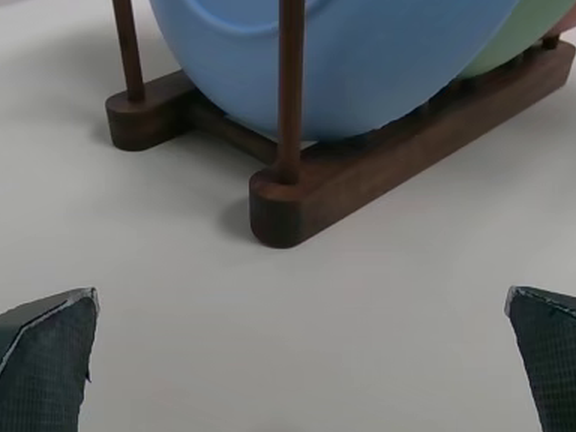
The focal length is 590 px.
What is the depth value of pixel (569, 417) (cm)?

8.6

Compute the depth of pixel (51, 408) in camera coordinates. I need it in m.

0.078

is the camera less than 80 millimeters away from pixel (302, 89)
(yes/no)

no

